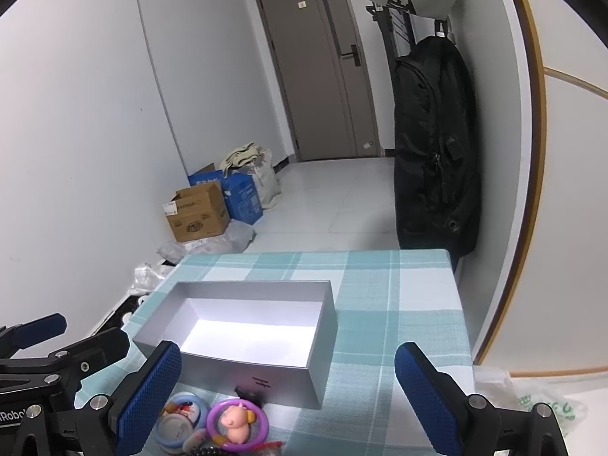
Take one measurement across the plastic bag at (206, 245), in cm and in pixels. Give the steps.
True size ≈ 47.4 cm
Opposite edges: (165, 259), (254, 230)
Apparent size = √((254 - 165)² + (259 - 230)²) = 94 px
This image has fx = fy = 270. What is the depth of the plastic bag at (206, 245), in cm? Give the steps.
Depth = focal length × true size / apparent size = 270 × 47.4 / 94 = 136.1 cm
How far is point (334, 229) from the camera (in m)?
1.323
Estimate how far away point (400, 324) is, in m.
0.254
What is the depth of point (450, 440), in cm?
5.4
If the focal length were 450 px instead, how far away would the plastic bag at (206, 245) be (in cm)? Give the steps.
Depth = focal length × true size / apparent size = 450 × 47.4 / 94 = 226.9 cm
